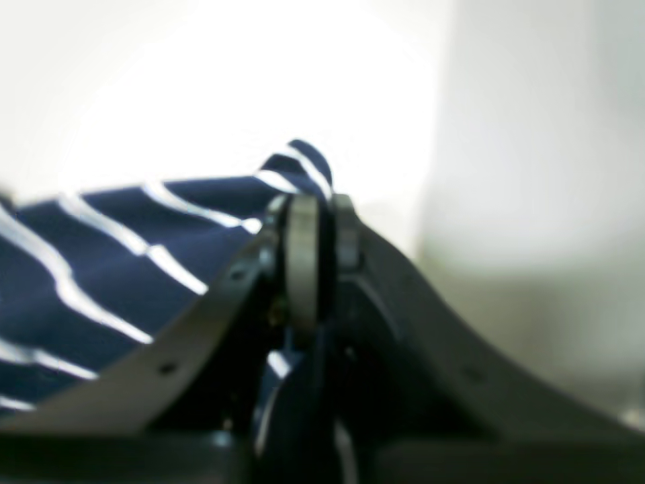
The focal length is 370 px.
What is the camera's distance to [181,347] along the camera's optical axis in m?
0.064

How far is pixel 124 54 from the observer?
0.268 meters

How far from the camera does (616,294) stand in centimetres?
24.4

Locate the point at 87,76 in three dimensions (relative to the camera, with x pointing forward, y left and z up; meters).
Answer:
(0.266, 0.173, 0.121)

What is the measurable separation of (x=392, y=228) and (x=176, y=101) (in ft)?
0.590

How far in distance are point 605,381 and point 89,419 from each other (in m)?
0.289

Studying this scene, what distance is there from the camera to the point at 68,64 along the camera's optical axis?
0.267m

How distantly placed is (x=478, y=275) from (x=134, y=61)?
0.287m

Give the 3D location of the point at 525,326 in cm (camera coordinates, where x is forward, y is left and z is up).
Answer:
(24.0, -13.2, -5.5)

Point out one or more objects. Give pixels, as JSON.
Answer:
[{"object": "t-shirt", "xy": [54, 281]}]

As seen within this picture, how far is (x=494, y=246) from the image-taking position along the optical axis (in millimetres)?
248

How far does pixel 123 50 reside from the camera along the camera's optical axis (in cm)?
26.8

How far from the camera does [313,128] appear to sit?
10.26 inches

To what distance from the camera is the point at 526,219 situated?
0.821 ft

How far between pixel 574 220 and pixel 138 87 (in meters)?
0.319
